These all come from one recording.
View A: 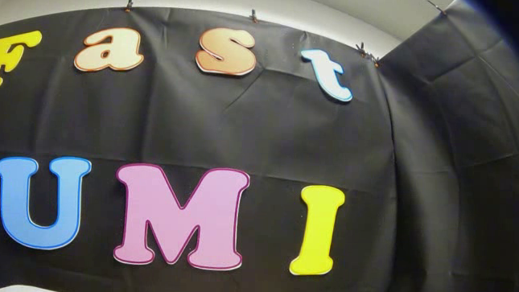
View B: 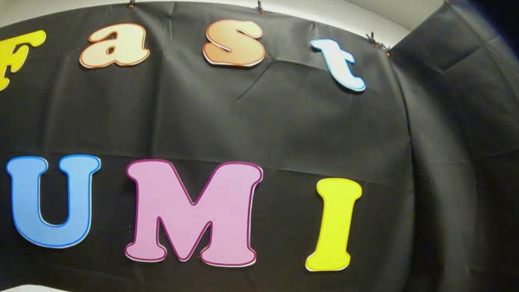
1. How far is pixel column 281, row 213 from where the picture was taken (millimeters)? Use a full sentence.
Measured from the camera, pixel column 281, row 213 is 683 mm away.
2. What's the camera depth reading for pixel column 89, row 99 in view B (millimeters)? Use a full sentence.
Pixel column 89, row 99 in view B appears at a camera distance of 639 mm.
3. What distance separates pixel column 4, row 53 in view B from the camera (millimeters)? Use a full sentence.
Pixel column 4, row 53 in view B is at a depth of 549 mm.
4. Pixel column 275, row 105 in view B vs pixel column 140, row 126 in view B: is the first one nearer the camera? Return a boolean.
false
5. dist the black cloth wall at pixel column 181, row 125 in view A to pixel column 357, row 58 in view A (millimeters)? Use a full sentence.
The direct distance between the black cloth wall at pixel column 181, row 125 in view A and pixel column 357, row 58 in view A works out to 931 mm.
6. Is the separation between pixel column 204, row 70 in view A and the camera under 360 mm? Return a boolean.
false
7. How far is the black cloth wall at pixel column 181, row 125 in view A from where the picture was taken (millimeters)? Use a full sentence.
The black cloth wall at pixel column 181, row 125 in view A sits 703 mm from the camera.
